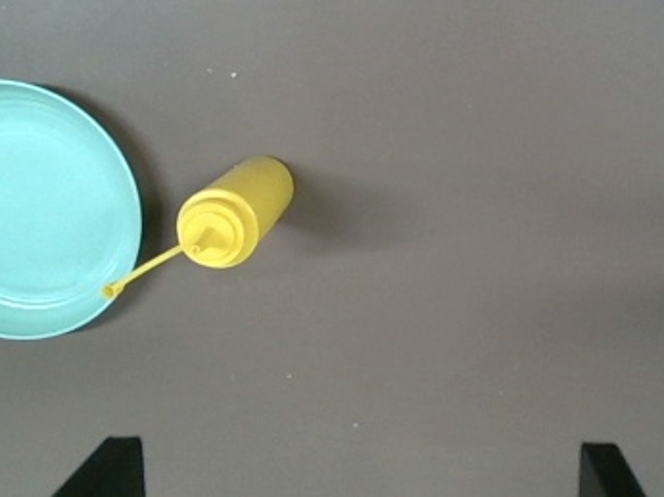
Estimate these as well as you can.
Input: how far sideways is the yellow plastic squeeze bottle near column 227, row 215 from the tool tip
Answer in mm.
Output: 93 millimetres left or so.
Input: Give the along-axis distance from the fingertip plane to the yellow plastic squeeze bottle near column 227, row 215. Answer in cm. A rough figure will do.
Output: Approximately 26 centimetres.
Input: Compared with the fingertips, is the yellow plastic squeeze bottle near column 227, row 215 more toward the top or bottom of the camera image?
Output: The yellow plastic squeeze bottle near column 227, row 215 is closer to the top edge than the fingertips.
